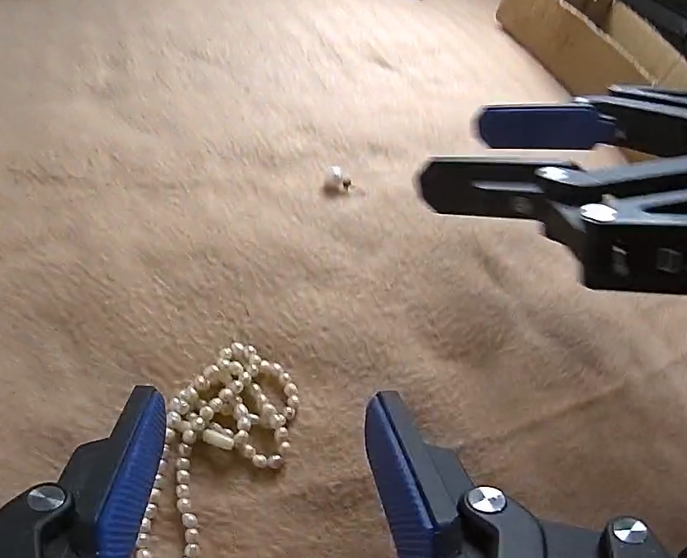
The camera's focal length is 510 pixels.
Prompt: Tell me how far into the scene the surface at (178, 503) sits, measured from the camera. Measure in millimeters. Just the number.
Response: 130

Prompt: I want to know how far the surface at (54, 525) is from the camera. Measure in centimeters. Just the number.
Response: 6.4

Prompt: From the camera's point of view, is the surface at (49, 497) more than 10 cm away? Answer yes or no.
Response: no

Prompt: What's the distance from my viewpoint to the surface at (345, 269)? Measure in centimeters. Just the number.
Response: 19.5

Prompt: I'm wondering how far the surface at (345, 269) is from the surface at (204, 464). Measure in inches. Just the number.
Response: 3.6

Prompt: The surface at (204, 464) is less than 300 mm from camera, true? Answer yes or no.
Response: yes

